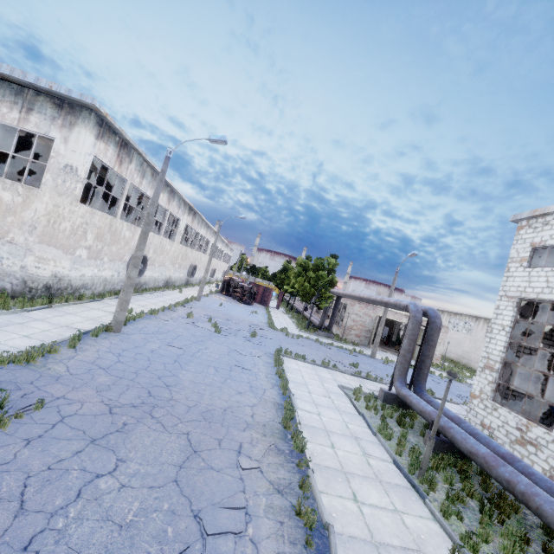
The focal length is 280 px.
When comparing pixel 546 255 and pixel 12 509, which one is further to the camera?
pixel 546 255

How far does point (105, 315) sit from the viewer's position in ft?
49.2

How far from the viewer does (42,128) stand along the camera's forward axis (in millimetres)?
13359

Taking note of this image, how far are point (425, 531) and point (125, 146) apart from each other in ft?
70.2

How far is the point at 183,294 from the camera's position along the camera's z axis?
31344 millimetres

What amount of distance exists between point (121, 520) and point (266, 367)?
32.8 feet

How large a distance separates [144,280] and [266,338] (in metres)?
13.0

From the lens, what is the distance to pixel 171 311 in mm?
20984

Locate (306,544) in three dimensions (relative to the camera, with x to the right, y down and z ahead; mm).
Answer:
(532, 4760, 4938)

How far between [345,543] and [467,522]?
3879mm

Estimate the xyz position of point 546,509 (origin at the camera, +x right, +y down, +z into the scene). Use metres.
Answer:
(6.17, 5.32, 6.34)

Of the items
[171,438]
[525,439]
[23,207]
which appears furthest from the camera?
[23,207]

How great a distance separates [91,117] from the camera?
13.5 meters

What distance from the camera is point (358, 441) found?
920 cm

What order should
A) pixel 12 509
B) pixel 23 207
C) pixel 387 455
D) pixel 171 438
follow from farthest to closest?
pixel 23 207, pixel 387 455, pixel 171 438, pixel 12 509

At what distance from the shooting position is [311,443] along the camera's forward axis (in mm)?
8297

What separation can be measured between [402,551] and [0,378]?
32.9 ft

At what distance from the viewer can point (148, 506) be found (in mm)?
4785

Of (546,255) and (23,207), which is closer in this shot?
(23,207)

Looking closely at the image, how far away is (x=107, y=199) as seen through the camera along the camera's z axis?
46.9 metres

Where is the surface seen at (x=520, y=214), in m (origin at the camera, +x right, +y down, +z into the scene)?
(12.62, -3.25, 14.35)

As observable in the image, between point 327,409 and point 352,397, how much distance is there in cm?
248
